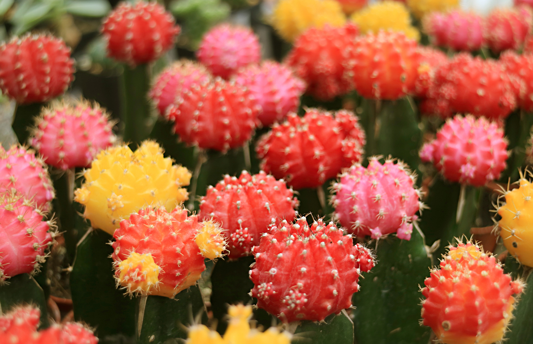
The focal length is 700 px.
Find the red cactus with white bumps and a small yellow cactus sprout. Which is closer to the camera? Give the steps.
Red cactus with white bumps: pixel (306, 270), depth: about 24.1 cm
Small yellow cactus sprout: pixel (130, 184), depth: about 27.4 cm
Comparison: 24.1 < 27.4
Answer: red cactus with white bumps
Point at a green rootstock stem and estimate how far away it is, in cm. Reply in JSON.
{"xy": [393, 294], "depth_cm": 29.5}
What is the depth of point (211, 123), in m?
0.31
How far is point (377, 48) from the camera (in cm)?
34.7
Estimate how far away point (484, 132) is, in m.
0.31
